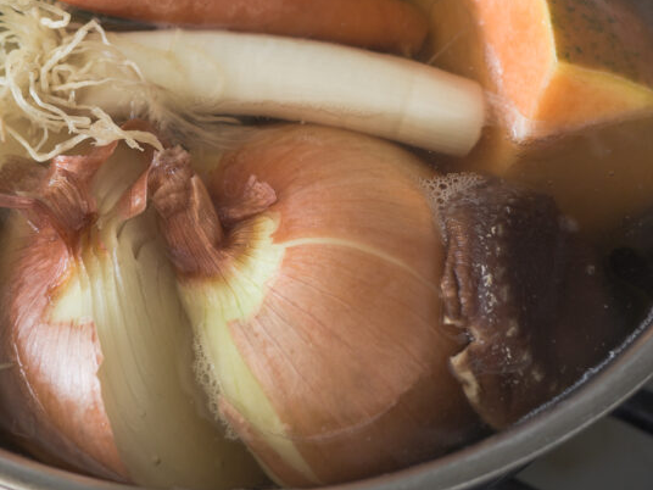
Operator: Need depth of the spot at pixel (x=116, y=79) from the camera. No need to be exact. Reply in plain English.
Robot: Looking through the camera, the spot at pixel (x=116, y=79) is about 42 centimetres away.
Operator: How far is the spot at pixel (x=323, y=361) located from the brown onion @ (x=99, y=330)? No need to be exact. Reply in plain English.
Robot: Between the spot at pixel (x=323, y=361) and the brown onion @ (x=99, y=330), the distance is 5 centimetres.
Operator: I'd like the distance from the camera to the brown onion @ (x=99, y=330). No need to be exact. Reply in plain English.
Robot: The photo places the brown onion @ (x=99, y=330) at a depth of 39 centimetres.
